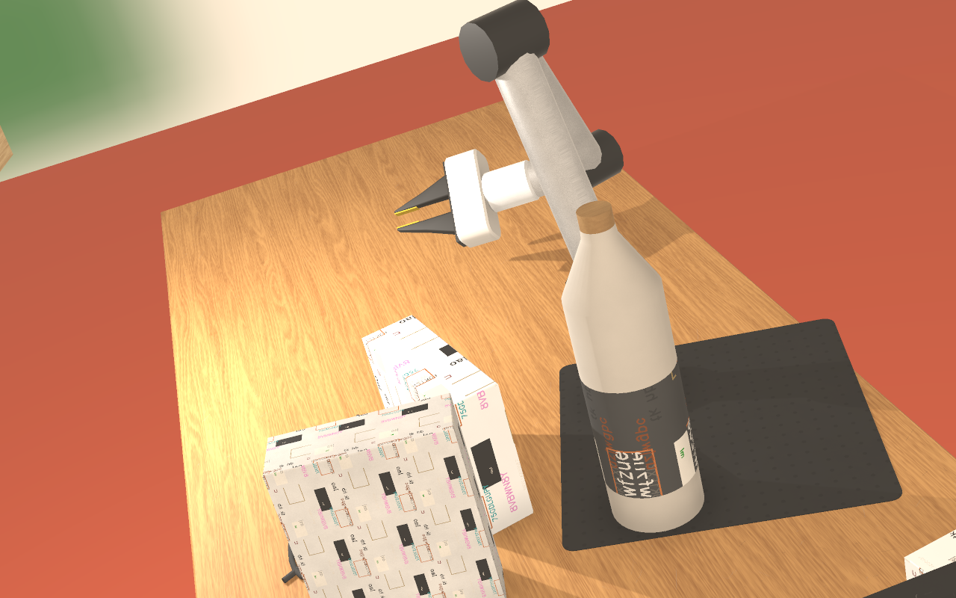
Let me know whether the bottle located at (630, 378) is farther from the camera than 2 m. No
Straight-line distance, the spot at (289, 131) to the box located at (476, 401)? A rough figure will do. 4.1 m
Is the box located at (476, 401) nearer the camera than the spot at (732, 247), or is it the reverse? The box located at (476, 401)
